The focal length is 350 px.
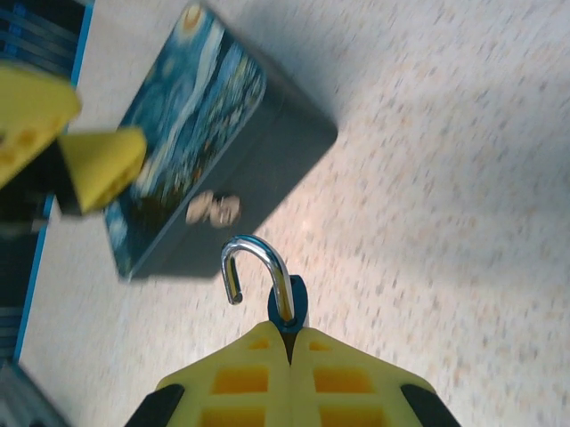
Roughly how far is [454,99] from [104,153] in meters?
0.219

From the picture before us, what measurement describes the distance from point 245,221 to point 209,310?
9.0cm

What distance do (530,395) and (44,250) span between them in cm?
68.7

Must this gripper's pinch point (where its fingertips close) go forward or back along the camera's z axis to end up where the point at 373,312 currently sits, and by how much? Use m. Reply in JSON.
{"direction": "forward", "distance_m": 0.106}

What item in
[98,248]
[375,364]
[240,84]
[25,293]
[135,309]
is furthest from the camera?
[25,293]

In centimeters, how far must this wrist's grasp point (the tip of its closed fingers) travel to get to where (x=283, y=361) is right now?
2.2

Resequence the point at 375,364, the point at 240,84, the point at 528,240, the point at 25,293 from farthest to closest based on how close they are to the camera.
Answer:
the point at 25,293 > the point at 240,84 > the point at 528,240 > the point at 375,364

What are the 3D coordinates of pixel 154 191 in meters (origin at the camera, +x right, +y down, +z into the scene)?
(-0.088, -0.017, 0.231)

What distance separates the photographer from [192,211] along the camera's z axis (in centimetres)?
21.3

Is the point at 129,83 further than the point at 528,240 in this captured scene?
Yes

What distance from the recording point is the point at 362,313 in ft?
0.667

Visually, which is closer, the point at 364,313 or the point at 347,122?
the point at 364,313

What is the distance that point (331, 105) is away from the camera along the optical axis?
24.3cm

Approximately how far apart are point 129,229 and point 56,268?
0.389 meters

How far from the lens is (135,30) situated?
0.495 meters

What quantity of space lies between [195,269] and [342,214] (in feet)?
0.402

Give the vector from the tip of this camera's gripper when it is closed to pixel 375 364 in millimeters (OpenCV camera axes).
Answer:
(17, -5, -22)

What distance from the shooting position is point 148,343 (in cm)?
34.0

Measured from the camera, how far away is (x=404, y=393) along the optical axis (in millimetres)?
60

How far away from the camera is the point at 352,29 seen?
243 millimetres

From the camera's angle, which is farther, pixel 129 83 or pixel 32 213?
pixel 129 83

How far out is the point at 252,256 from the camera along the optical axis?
0.880 feet

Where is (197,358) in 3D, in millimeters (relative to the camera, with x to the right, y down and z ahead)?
(-74, 119, 290)

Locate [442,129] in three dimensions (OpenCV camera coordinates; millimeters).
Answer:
(86, -48, 191)

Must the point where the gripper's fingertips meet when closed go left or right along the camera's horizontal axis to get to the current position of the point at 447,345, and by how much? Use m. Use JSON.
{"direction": "right", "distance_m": 0.079}

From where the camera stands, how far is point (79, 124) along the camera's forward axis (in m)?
0.582

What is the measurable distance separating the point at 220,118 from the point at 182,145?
0.123 ft
